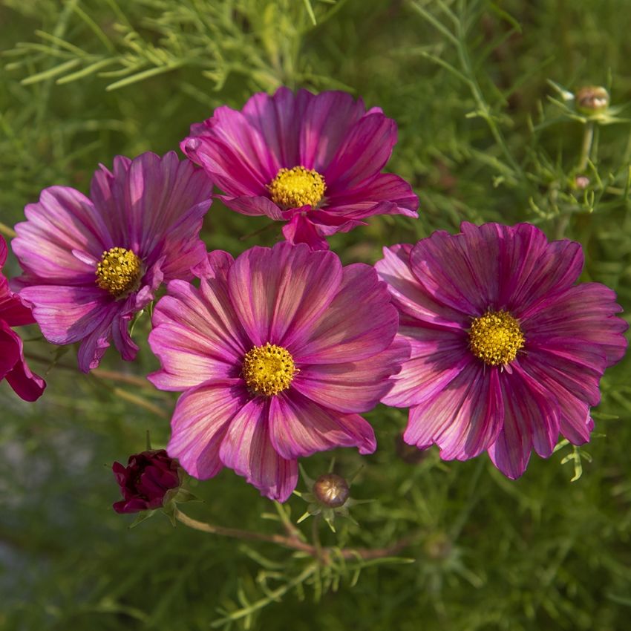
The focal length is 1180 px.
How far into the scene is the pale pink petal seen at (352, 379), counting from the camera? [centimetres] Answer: The camera is 31.1 cm from the pale pink petal seen at (352, 379).
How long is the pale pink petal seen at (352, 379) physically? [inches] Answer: Best guess, 1.3 in.
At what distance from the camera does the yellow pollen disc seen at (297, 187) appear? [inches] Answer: 13.5 in or so.
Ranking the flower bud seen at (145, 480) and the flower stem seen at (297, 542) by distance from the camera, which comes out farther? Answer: The farther one is the flower stem.
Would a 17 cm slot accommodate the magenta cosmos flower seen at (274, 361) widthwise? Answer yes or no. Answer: Yes
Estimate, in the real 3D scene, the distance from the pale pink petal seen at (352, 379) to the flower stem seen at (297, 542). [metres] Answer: roughly 0.068 m
